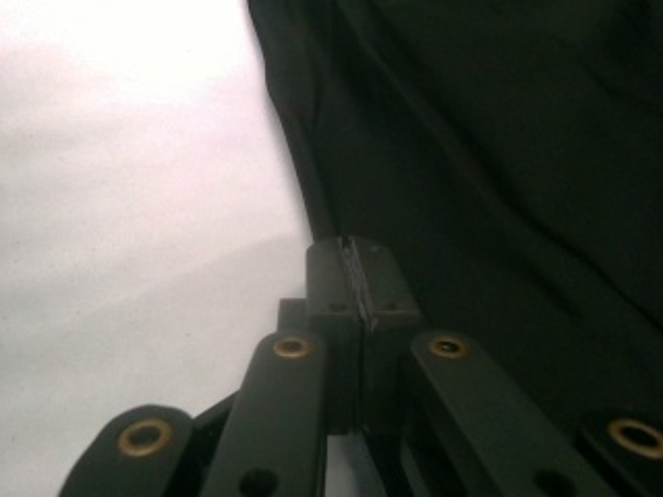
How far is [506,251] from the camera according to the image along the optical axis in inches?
4.31

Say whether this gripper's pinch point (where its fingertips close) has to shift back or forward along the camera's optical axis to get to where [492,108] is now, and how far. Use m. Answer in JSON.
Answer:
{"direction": "forward", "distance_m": 0.027}

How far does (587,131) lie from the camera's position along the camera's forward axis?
0.15 meters

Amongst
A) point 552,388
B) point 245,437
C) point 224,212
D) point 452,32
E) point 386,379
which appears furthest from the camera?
point 452,32

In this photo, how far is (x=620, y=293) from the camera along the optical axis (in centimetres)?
10.9

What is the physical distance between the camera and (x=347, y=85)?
132 mm

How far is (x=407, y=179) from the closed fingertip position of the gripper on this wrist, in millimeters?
30

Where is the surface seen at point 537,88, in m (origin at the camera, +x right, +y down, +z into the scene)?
(0.067, -0.053, 0.152)

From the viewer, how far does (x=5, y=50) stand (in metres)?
0.13

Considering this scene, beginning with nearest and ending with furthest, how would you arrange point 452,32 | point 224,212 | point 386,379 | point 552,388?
point 386,379 < point 552,388 < point 224,212 < point 452,32

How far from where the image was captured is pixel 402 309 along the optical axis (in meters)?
0.07

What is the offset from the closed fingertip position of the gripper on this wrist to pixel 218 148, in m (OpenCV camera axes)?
(-0.035, -0.035, 0.013)

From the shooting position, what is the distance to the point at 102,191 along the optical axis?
0.375 feet

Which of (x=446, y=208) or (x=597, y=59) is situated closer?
(x=446, y=208)

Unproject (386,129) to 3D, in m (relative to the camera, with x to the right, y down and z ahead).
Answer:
(0.015, -0.033, 0.125)

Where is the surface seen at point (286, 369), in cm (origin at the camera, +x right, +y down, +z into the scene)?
(-0.7, 1.8, 6.6)

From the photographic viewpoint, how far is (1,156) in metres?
0.11

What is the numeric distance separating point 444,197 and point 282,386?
0.07 m

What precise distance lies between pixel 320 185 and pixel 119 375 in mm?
64

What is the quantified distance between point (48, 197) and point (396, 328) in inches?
3.76

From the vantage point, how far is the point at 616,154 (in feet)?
0.47

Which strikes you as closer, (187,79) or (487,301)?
(487,301)

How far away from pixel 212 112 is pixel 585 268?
108 millimetres

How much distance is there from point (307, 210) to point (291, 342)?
4.6 centimetres

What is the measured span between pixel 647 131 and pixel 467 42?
0.07 metres

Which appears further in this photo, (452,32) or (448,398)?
(452,32)

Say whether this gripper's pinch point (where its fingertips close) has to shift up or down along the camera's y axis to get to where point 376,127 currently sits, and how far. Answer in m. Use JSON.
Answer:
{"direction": "up", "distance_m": 0.040}
